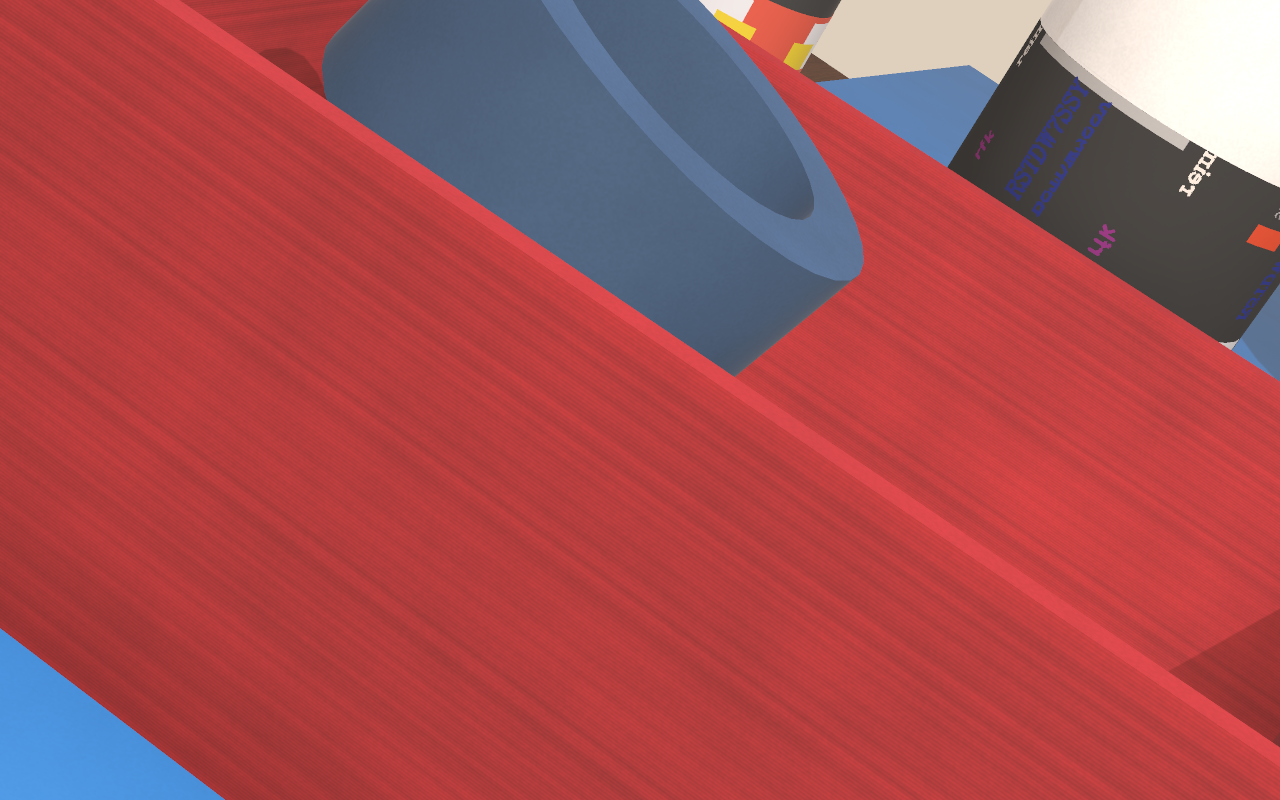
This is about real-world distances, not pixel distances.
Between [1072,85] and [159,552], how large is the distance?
0.25 m

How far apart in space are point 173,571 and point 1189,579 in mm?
253

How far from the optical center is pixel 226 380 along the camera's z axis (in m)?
0.34

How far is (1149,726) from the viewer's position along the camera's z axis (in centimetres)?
29.9

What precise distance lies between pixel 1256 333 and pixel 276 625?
78.2 centimetres

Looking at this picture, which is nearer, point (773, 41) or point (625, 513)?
point (625, 513)

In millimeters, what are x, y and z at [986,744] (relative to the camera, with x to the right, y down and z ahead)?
(53, 52, 309)

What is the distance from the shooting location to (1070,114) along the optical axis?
491 millimetres

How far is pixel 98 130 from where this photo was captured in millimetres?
339

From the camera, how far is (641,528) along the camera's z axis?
32.1cm

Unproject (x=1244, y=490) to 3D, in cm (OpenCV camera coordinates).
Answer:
(14.3, 2.1, 47.9)

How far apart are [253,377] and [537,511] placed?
55 mm

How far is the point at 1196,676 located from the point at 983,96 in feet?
2.43

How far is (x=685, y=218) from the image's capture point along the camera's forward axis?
36.2cm

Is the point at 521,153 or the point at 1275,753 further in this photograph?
the point at 521,153

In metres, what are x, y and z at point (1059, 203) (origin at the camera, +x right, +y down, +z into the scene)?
(0.102, -0.048, 0.493)

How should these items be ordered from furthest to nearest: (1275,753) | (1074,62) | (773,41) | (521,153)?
(773,41) > (1074,62) > (521,153) > (1275,753)

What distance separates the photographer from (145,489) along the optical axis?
1.161 feet

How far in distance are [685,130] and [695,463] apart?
0.15 m

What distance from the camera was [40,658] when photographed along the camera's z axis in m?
0.37

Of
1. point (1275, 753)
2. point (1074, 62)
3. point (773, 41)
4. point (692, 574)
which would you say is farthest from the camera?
point (773, 41)

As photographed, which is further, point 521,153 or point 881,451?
point 881,451

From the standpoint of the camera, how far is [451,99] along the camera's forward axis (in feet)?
1.20
